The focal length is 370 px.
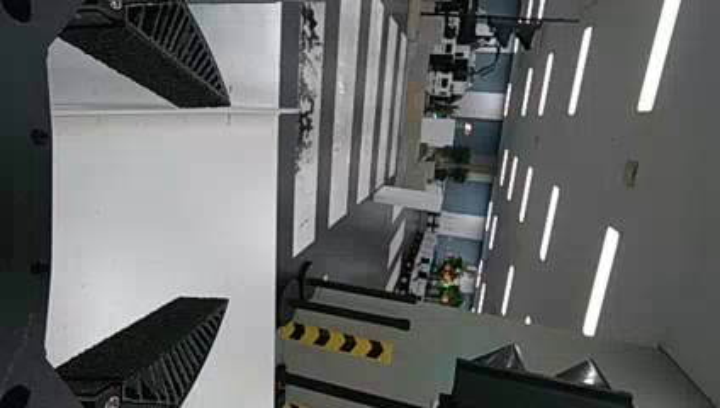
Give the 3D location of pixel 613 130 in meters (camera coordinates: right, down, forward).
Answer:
(2.827, -0.806, 4.070)

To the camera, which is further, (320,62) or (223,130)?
(320,62)

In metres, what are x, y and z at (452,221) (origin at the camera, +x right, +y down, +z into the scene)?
(3.597, 0.762, 14.370)

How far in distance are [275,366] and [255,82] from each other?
242.1cm

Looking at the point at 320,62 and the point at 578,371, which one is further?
the point at 320,62

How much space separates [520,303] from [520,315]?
0.242 m

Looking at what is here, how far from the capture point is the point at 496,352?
179.4 cm

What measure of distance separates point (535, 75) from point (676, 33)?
20.421 ft

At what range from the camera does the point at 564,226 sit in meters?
5.311

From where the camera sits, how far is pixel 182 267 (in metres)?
0.450

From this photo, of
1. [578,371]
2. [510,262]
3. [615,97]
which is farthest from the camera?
[510,262]

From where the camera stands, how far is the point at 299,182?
102.16 inches

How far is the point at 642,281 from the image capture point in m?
3.043

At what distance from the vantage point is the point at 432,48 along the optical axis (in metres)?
7.999

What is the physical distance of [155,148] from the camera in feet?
1.253

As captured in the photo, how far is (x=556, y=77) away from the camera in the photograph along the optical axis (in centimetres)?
698.5

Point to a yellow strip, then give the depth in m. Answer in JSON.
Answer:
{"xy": [335, 340], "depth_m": 2.519}

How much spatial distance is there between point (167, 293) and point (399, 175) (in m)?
6.588
